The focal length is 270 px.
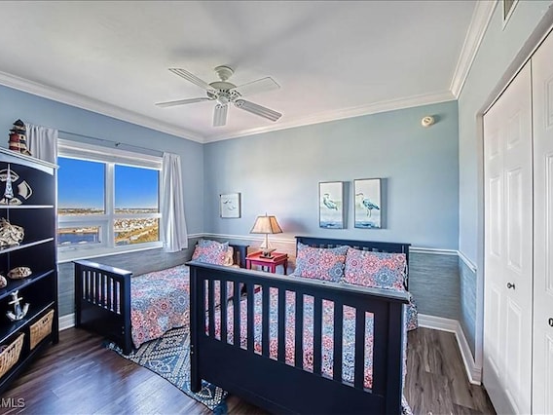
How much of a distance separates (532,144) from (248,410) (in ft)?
7.55

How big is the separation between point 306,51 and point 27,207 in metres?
2.85

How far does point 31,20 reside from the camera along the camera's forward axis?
1831 millimetres

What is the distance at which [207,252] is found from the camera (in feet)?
14.0

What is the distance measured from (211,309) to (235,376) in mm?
473

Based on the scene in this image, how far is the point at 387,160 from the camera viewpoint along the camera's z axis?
11.4 ft

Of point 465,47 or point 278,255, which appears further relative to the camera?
point 278,255

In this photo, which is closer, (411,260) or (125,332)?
(125,332)

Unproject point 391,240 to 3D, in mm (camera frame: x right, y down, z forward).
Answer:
(1438, 409, 3445)

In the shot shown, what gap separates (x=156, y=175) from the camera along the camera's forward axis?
4264 millimetres

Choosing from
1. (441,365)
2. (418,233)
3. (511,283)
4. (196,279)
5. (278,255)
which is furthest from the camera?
(278,255)

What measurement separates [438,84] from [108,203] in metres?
4.20

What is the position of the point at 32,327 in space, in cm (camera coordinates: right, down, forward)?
(-216, 107, 236)

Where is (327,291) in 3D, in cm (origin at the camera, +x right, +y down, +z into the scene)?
(29, 48, 156)

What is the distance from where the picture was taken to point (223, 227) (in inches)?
188

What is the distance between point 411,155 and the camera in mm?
3329

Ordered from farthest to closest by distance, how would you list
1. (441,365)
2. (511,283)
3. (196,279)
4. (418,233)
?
(418,233) → (441,365) → (196,279) → (511,283)

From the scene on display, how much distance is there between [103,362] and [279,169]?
315 centimetres

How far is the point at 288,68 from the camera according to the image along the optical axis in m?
2.53

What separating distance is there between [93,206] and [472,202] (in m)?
4.19

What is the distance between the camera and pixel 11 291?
2.12 m

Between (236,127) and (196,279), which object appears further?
(236,127)

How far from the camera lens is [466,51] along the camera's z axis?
224 centimetres
